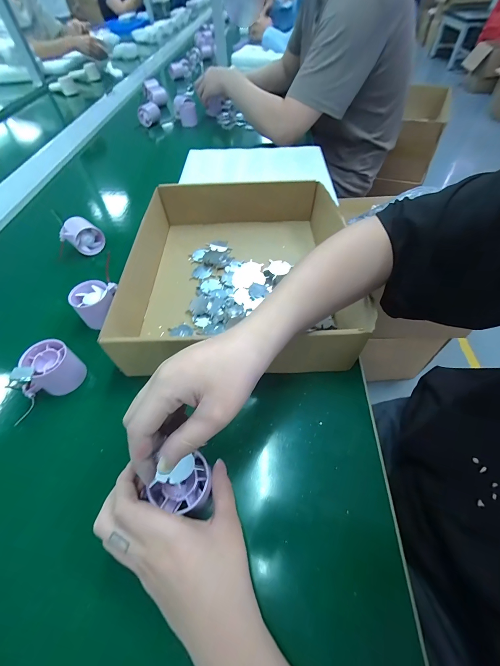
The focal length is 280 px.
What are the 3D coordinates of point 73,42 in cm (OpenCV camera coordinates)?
(-95.0, -156.9, 149.7)

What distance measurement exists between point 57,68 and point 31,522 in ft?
6.62

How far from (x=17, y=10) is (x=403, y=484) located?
2.95 meters

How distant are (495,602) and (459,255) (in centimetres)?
28.7

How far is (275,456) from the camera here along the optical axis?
11.74 inches

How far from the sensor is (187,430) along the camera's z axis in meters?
0.20

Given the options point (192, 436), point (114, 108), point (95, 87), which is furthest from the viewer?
point (95, 87)

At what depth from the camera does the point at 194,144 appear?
102.9 cm

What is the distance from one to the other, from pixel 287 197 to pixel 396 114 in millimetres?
646

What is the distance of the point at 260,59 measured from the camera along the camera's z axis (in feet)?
4.04

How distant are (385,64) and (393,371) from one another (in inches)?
37.40

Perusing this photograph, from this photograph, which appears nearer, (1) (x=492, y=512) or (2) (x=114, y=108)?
(1) (x=492, y=512)

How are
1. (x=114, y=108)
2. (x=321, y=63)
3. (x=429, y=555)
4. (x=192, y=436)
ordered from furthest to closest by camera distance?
(x=114, y=108) > (x=321, y=63) > (x=429, y=555) > (x=192, y=436)

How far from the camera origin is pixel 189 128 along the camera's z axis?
3.169 ft

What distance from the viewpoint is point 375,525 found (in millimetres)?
262

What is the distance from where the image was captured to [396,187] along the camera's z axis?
128.5 centimetres

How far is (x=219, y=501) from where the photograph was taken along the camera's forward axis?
9.63 inches

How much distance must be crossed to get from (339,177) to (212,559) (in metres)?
1.04

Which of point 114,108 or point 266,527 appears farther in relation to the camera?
point 114,108

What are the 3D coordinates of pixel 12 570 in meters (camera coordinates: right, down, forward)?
(-0.419, 0.420, 0.490)

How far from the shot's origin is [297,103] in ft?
2.28

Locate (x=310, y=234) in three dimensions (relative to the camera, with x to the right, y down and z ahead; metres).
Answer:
(0.114, -0.185, 0.520)

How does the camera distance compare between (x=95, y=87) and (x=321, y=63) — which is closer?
(x=321, y=63)
